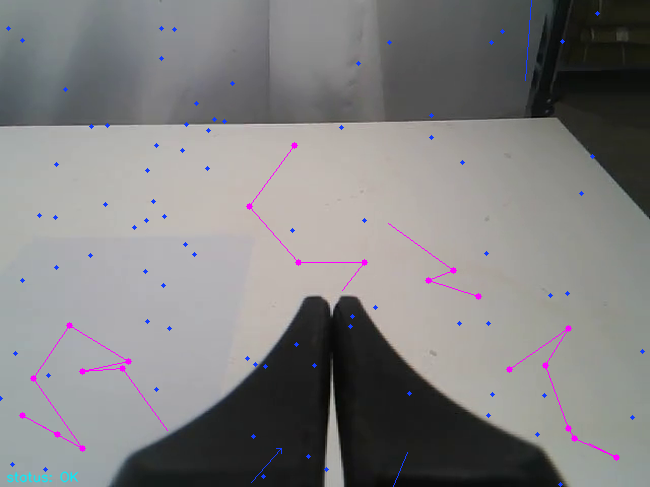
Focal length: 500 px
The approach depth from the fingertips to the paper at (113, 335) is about 8.3 in.
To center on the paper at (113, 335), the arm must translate left.
